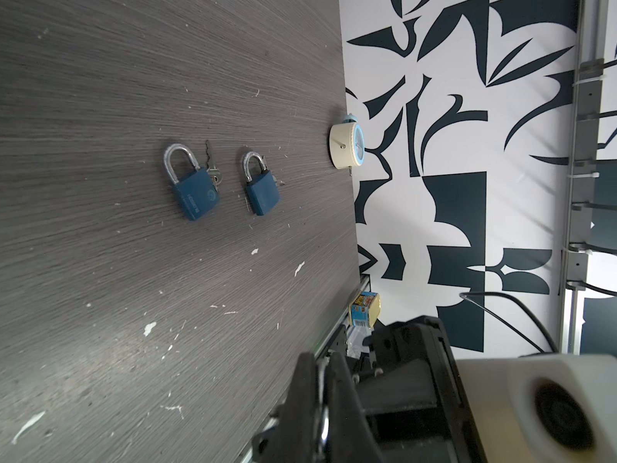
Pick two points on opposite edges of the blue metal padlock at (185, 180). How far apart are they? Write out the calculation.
Physical size ≈ 3.4 cm
Endpoints: (172, 187), (206, 171)
Apparent size = √((206 - 172)² + (187 - 171)²) = 38 px
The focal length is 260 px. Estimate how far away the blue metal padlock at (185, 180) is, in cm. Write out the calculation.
Distance from the camera = focal length × physical size / apparent size = 260 × 3.4 / 38 = 23.3 cm
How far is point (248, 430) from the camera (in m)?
0.317
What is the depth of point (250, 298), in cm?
32.2
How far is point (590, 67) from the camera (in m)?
0.450
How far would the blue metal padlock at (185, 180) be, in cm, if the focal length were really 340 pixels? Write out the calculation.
Distance from the camera = focal length × physical size / apparent size = 340 × 3.4 / 38 = 30.4 cm
